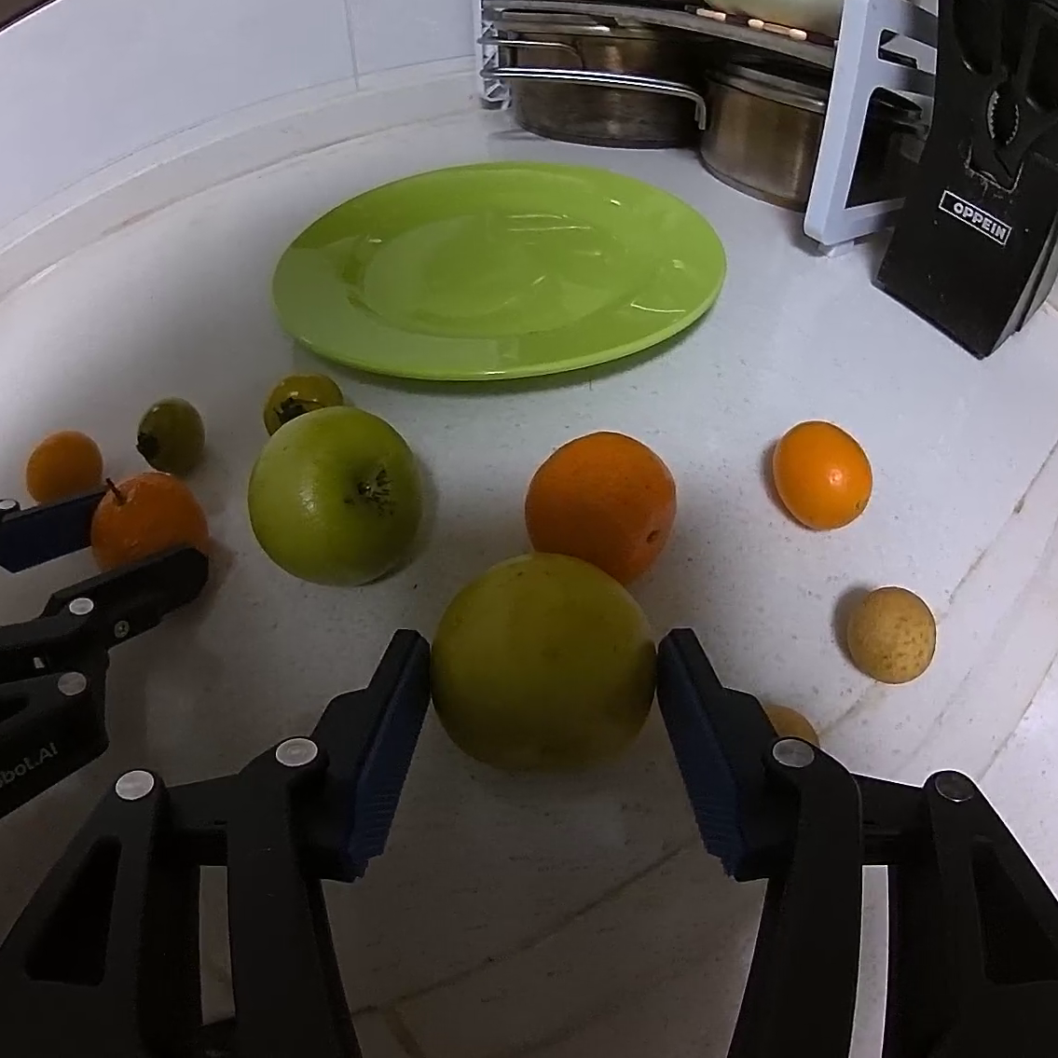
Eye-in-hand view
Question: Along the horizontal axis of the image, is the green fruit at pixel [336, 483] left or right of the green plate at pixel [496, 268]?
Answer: Left

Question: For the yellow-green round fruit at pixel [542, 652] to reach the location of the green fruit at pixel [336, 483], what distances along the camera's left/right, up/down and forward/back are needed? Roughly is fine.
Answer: Left by 5 cm / up by 3 cm / forward by 3 cm

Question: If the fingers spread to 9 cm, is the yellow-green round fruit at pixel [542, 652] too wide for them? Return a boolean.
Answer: False

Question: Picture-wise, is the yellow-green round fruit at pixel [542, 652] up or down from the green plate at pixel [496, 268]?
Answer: Down

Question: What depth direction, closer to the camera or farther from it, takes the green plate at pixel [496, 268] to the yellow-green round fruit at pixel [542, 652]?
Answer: Closer

